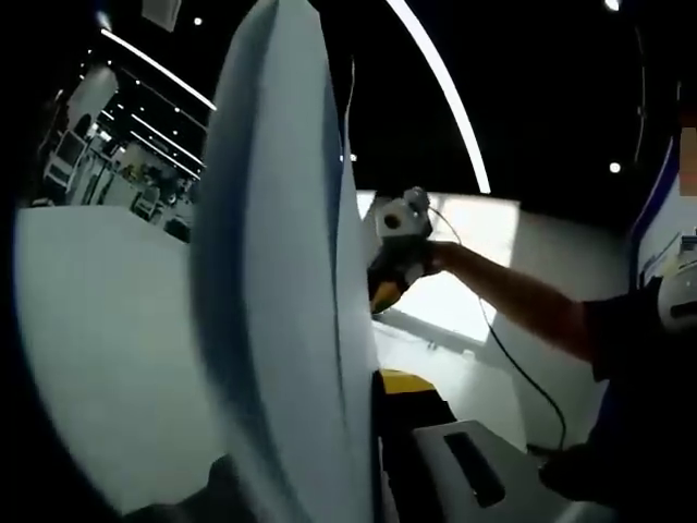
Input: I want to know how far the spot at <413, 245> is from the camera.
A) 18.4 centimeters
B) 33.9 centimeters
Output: B) 33.9 centimeters
